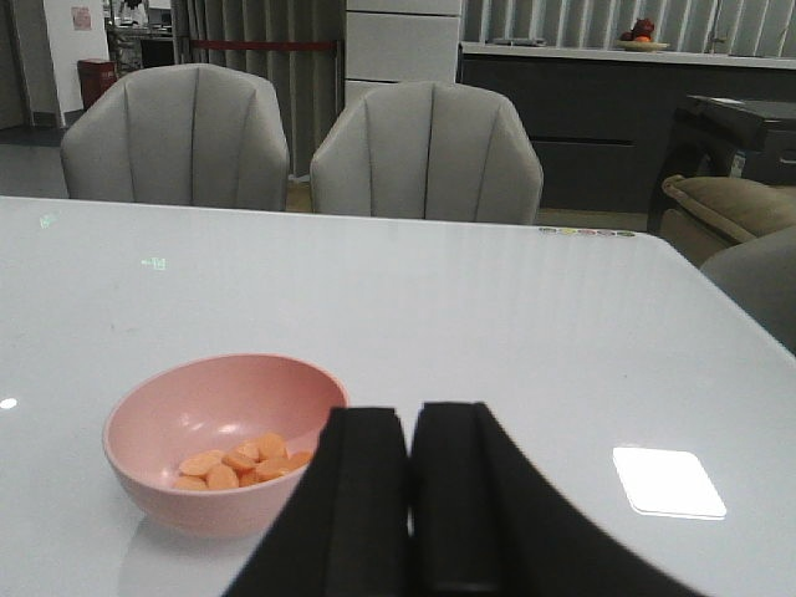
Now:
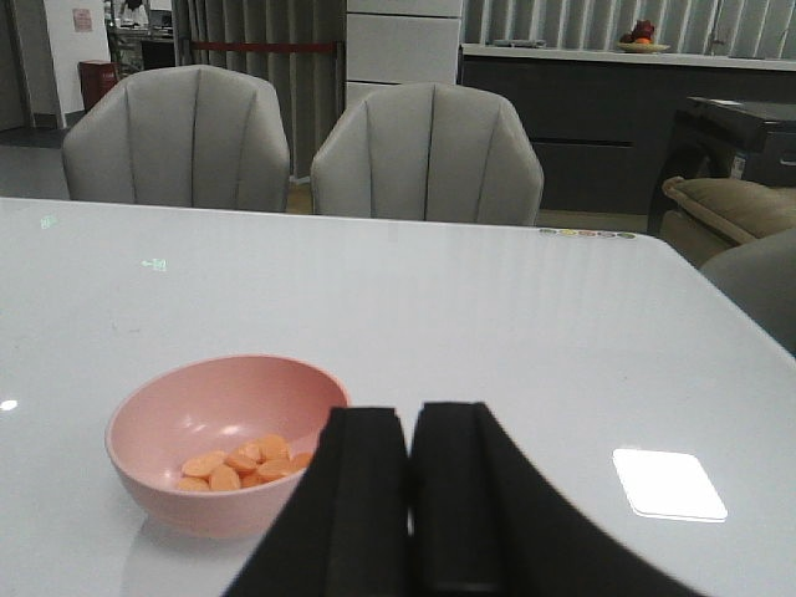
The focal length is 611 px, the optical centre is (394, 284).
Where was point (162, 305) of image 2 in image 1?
[160, 303]
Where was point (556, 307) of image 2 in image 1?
[556, 306]
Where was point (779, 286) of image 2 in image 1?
[779, 285]
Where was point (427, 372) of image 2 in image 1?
[426, 371]
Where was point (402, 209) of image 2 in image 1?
[401, 208]
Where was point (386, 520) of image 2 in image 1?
on the gripper
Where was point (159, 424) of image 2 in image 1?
[157, 423]
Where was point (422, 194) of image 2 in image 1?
[421, 193]
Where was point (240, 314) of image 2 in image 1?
[239, 312]
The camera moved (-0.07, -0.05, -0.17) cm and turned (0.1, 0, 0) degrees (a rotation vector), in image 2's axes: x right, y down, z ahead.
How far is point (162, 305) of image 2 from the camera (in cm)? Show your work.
In image 1: (160, 303)
Lens distortion: small
Without the rotation = (160, 303) rotated by (-0.1, 0, 0) degrees = (160, 304)
Disparity in x = 160 - 162 = -2 px, too small to triangulate
Estimated depth ≈ 61.9 cm
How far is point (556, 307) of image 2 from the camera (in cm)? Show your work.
In image 1: (556, 306)
Lens distortion: small
Without the rotation = (556, 306) rotated by (-0.1, 0, 0) degrees = (556, 307)
Disparity in x = 556 - 556 = 0 px, too small to triangulate
Estimated depth ≈ 65.5 cm
